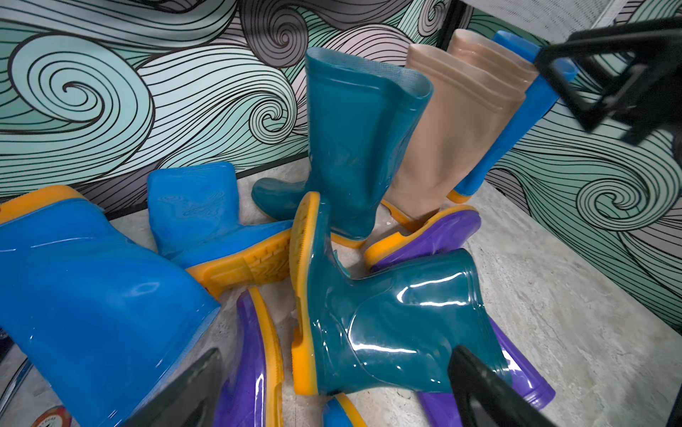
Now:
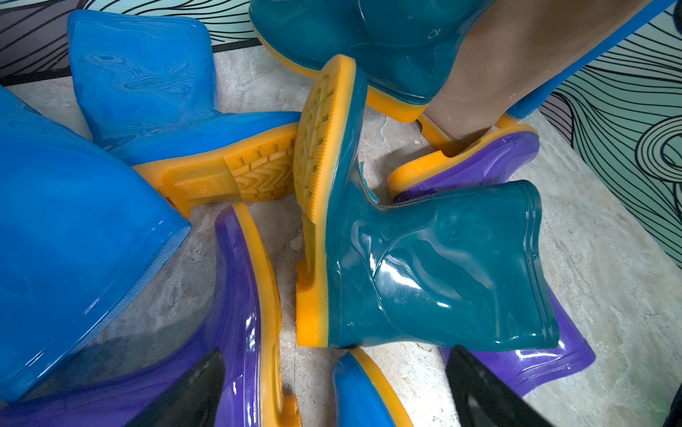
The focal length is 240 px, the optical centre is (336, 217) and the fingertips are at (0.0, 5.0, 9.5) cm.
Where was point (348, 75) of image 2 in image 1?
[315, 205]
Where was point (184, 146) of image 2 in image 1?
[218, 251]
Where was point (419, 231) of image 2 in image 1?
[381, 295]
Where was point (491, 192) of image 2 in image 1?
[435, 261]
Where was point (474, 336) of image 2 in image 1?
[436, 379]
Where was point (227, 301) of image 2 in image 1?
[243, 362]
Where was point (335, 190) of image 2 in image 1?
[311, 274]
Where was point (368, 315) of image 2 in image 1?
[347, 365]
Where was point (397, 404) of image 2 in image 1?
out of view
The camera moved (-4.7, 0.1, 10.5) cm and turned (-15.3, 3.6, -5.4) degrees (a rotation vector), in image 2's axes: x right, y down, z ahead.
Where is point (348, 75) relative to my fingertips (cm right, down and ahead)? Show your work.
In image 1: (315, 205)
Lens distortion: small, but non-square pixels can throw off triangulation
Depth ≈ 17.0 cm
Right of the camera ≈ 0.8 cm
Down from the camera ≈ -9.4 cm
From the fingertips = (right, down, depth) - fingertips = (0.8, -9.4, 17.0) - (0.0, 5.0, 9.5) = (0.8, -14.4, 7.5) cm
Between the fingers? no
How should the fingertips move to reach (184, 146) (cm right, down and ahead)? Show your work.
In image 1: (218, 251)
Lens distortion: small, but non-square pixels can throw off triangulation
Depth ≈ 22.1 cm
Right of the camera ≈ -14.0 cm
Down from the camera ≈ -6.2 cm
From the fingertips = (right, down, depth) - fingertips = (-14.0, -6.2, 22.1) - (0.0, 5.0, 9.5) = (-14.0, -11.2, 12.6) cm
Between the fingers? no
